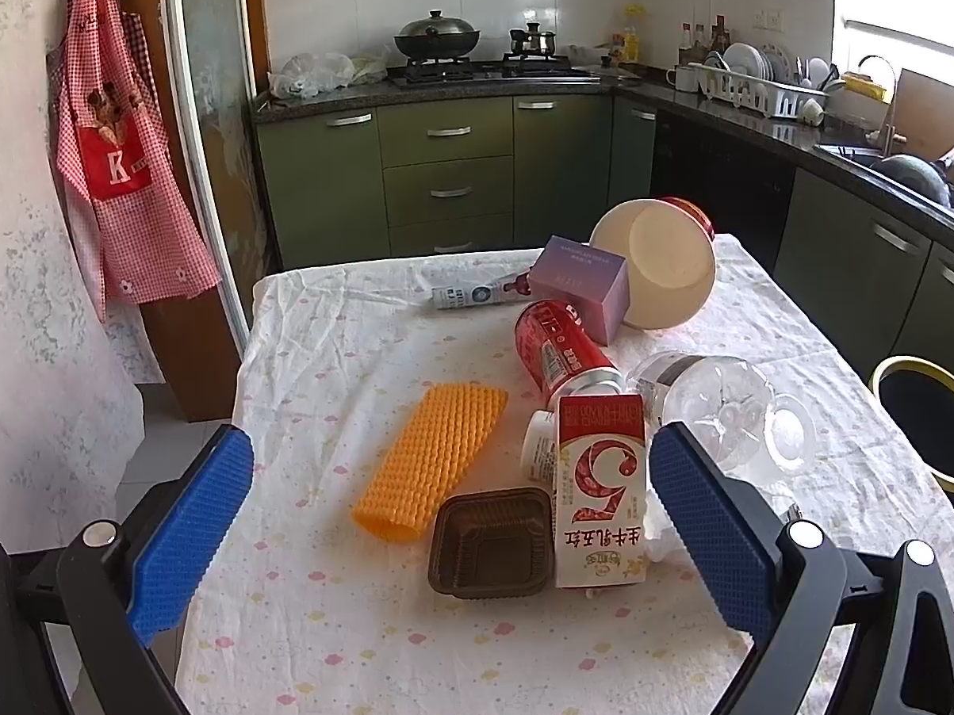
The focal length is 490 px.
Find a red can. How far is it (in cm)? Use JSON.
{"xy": [561, 356], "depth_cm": 34.5}
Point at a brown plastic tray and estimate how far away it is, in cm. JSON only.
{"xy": [490, 542], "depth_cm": 28.4}
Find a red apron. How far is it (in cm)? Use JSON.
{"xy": [142, 252], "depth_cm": 93.2}
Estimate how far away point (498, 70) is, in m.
1.658
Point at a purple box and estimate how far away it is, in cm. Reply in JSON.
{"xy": [588, 277], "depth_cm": 41.6}
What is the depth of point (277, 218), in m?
1.612
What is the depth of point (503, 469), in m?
0.338
